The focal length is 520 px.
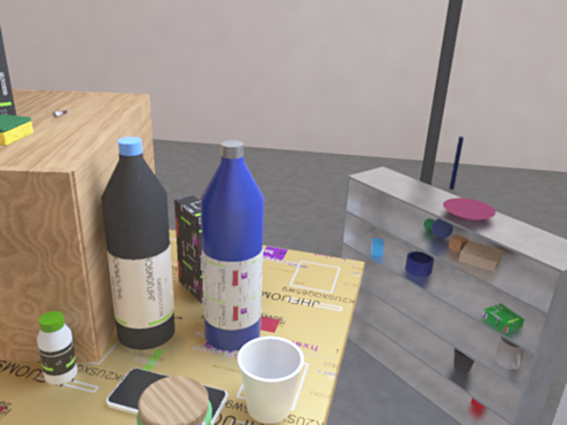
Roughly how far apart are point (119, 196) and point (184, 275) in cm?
27.7

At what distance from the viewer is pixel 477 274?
154.4 cm

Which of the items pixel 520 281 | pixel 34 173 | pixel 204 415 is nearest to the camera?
pixel 204 415

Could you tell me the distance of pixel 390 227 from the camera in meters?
1.80

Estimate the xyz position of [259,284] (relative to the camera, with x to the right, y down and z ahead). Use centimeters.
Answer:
(-3.6, 10.6, 76.4)

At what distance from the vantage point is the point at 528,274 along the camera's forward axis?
61.24 inches

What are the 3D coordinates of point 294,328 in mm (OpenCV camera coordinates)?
(18, 187, 838)

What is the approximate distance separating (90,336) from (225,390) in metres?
0.20

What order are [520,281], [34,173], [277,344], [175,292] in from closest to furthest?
[34,173] → [277,344] → [175,292] → [520,281]

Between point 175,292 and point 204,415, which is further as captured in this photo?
point 175,292

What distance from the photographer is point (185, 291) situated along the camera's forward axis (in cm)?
92.0

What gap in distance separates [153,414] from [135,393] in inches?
6.78

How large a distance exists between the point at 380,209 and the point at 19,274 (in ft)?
4.73

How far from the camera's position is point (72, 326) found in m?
0.72

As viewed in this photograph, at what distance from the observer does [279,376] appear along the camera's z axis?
2.296ft

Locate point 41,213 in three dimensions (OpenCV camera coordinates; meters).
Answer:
(-0.302, 0.002, 0.648)

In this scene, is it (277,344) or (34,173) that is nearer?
(34,173)

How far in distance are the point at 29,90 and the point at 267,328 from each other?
2.116 ft

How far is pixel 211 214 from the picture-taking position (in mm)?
695

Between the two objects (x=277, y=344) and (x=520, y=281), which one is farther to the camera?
(x=520, y=281)

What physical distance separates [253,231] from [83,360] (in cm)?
31.1

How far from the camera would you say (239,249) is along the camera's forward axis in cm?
71.1

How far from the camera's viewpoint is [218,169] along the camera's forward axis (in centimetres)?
69.6
